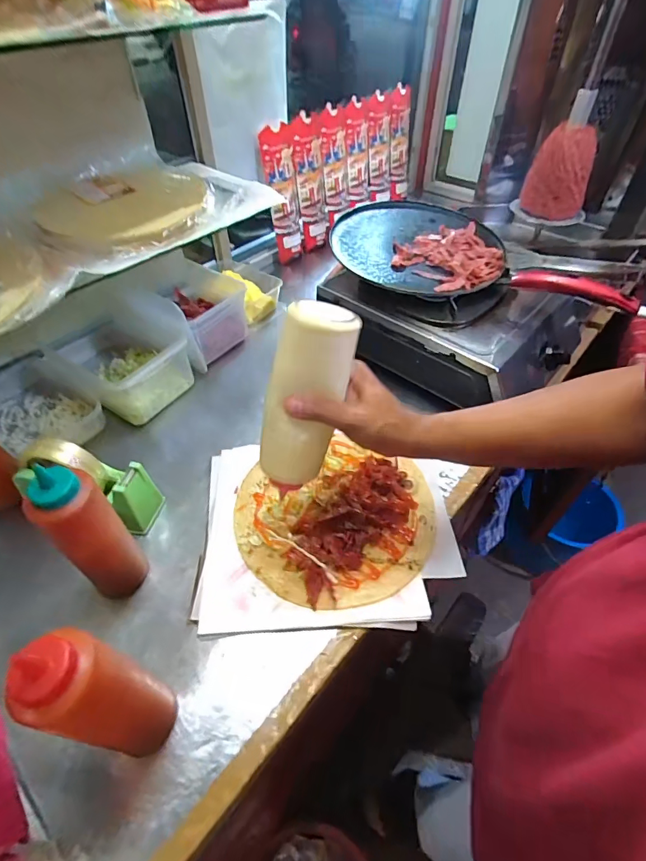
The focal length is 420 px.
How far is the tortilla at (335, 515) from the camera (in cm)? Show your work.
Edge pixels: (233, 523), (435, 523)
Physical span: about 26.0 cm
Span in pixels = 435 - 233 = 202 px
Distance = focal length * physical span / span in pixels = 420 * 26.0 / 202 = 54.1 cm
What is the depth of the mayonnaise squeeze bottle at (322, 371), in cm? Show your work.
Edge pixels: (328, 303), (286, 488)
Physical span: about 18.8 cm
Span in pixels = sqrt((328 - 286)^2 + (488 - 303)^2) = 190 px
Distance = focal length * physical span / span in pixels = 420 * 18.8 / 190 = 41.6 cm
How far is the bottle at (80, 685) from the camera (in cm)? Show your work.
Edge pixels: (8, 666), (177, 714)
Physical span: about 14.0 cm
Span in pixels = sqrt((177 - 8)^2 + (714 - 666)^2) = 176 px
Distance = focal length * physical span / span in pixels = 420 * 14.0 / 176 = 33.4 cm
